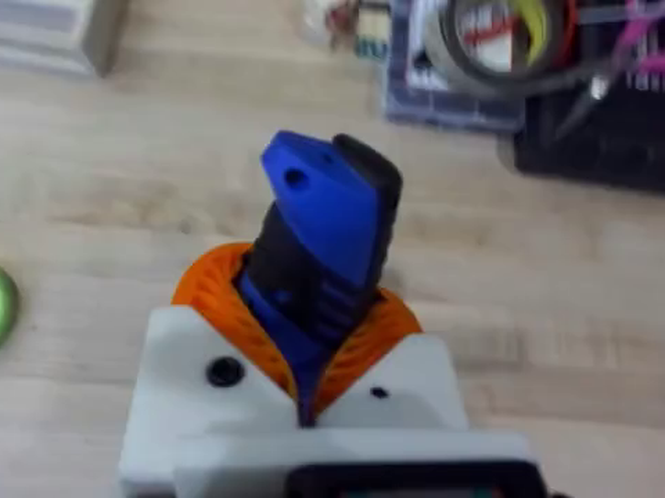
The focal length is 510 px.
Input: From where this photo was taken, how far away is point (633, 339)?
A) 13.0 inches B) 18.5 inches C) 37.4 inches D) 26.3 inches
Output: B
Input: From where this photo was taken, how far away is point (621, 33)?
A) 18.1 inches B) 10.7 inches
Output: A
Input: From where this photo was taken, how far away is point (51, 354)?
A) 28.7 inches B) 16.4 inches
Output: B
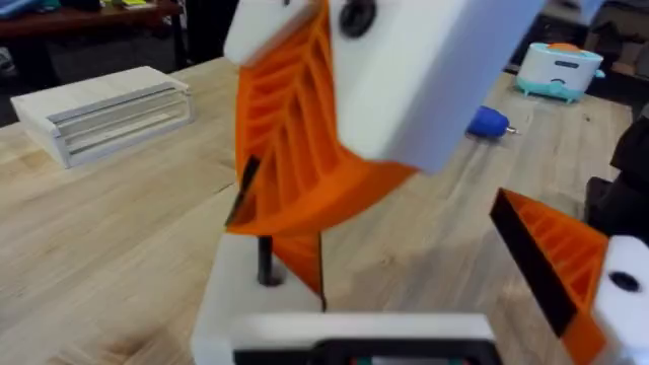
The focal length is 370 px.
Input: From where this photo was taken, how far away is point (400, 66)?
A) 2.1 inches B) 3.5 inches C) 5.8 inches D) 9.8 inches
Output: B
Input: From where this photo was taken, how far away is point (565, 294)?
A) 2.9 inches B) 1.7 inches C) 5.1 inches
Output: C
Input: From where this photo was taken, how far away is point (602, 180)?
A) 1.9 inches B) 8.8 inches C) 4.1 inches D) 19.1 inches
Output: D
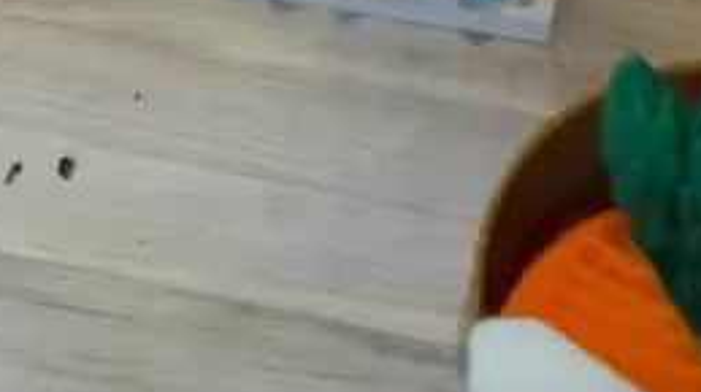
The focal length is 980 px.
Input: From where this photo was taken, how far away is point (561, 220)?
A) 6.4 inches B) 2.1 inches C) 3.7 inches D) 11.2 inches
Output: D
Input: From where this photo was taken, how far away is point (261, 282)?
A) 24.8 inches B) 13.7 inches C) 7.6 inches
Output: B
Input: From where this photo was taken, how far away is point (123, 201)?
A) 14.3 inches B) 26.0 inches
Output: A
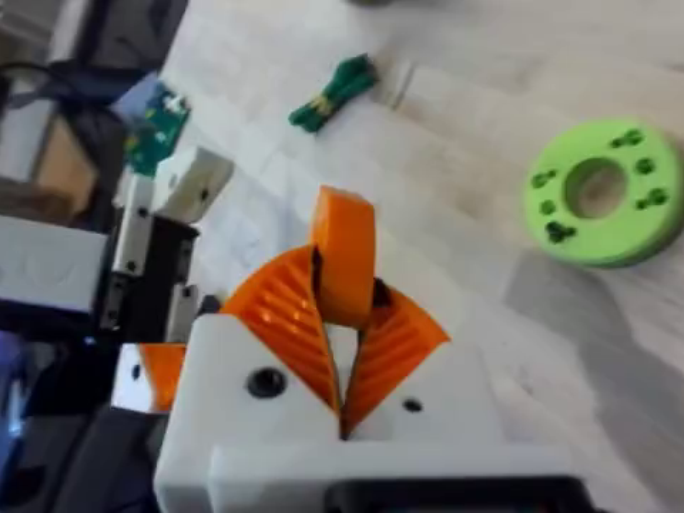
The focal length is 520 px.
Input: From where this photo was taken, how far away is point (10, 285)?
A) 13.4 inches B) 6.9 inches
Output: A
Input: From where this photo was taken, how far away is point (664, 327)?
A) 17.7 inches B) 11.1 inches C) 28.2 inches D) 6.9 inches
Output: B
Input: From where this photo was taken, how far away is point (429, 409)?
A) 5.6 inches B) 8.5 inches
Output: A
